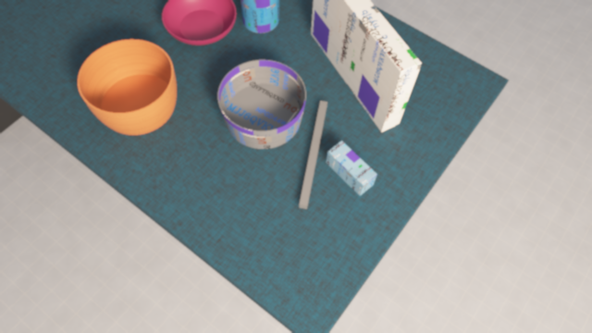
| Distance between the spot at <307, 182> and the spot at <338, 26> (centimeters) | 26 centimeters |
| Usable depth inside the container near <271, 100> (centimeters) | 5 centimeters |
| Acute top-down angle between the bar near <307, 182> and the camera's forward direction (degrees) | 8° |
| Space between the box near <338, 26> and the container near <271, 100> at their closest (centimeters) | 9 centimeters |
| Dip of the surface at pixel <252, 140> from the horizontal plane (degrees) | 84° |
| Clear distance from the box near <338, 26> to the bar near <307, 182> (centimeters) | 5 centimeters |
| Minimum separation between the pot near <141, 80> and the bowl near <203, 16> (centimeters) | 6 centimeters |
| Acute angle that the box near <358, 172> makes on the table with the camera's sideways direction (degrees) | 49° |
